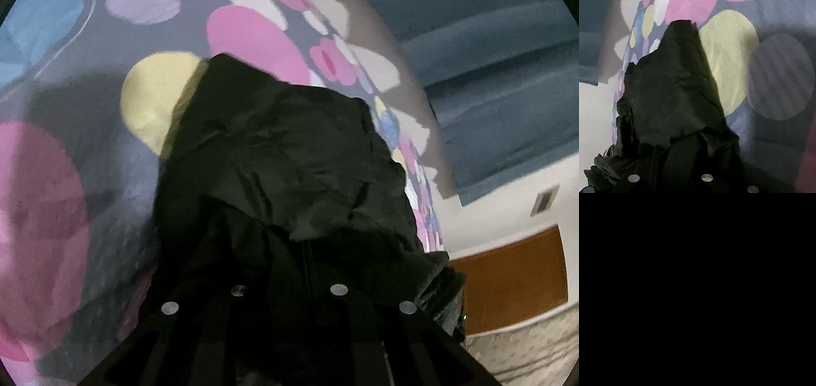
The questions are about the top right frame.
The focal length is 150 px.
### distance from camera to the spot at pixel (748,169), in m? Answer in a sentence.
From where the picture was taken, the spot at pixel (748,169) is about 0.083 metres away.

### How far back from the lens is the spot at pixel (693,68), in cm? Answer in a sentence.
Along the camera's viewing axis, the spot at pixel (693,68) is 13.1 centimetres out.

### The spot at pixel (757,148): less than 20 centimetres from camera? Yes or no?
yes

